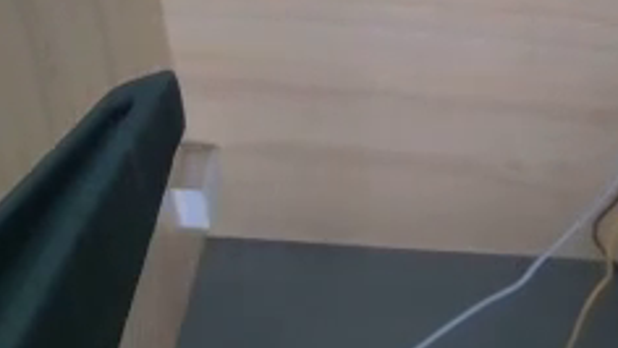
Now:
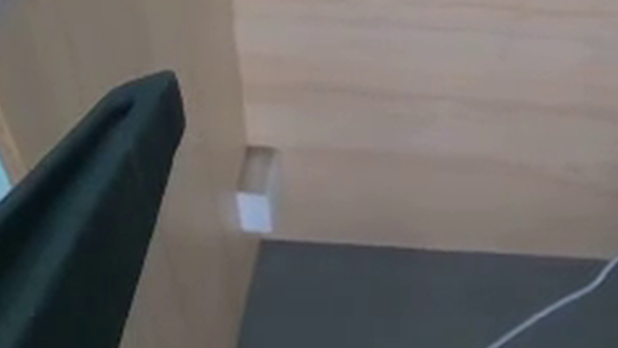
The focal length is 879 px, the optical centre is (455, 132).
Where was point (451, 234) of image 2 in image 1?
[394, 231]
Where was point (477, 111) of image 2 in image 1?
[412, 107]
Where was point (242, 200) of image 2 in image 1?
[179, 196]
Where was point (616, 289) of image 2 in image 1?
[551, 285]
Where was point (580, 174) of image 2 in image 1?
[518, 170]
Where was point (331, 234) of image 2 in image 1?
[274, 230]
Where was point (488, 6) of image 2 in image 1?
[414, 1]
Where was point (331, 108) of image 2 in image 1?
[265, 104]
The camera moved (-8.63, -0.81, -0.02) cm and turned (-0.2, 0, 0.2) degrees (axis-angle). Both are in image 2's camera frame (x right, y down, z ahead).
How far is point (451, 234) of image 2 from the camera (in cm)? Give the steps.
Match in image 1: (394, 231)
Lens distortion: small
Corrected for the turn = (394, 231) rotated by (0.2, 0, -0.2) degrees = (394, 228)
Parallax in x = 394 - 451 = -57 px
Pixels from centre = 394 - 455 = -61 px
Depth = (focal length * move right - pixels from centre * move ahead) / parallax = (879 * (-8.63) - (-61) * (-0.02)) / (-57) = (-7585.77 - 1.22) / (-57) = -7586.99 / (-57) = 133.1 cm
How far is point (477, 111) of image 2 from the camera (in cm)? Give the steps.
Match in image 1: (412, 107)
Lens distortion: small
Corrected for the turn = (412, 107) rotated by (0.2, 0, -0.2) degrees = (412, 104)
Parallax in x = 412 - 477 = -65 px
Pixels from centre = 412 - 455 = -43 px
Depth = (focal length * move right - pixels from centre * move ahead) / parallax = (879 * (-8.63) - (-43) * (-0.02)) / (-65) = (-7585.77 - 0.86) / (-65) = -7586.63 / (-65) = 116.7 cm
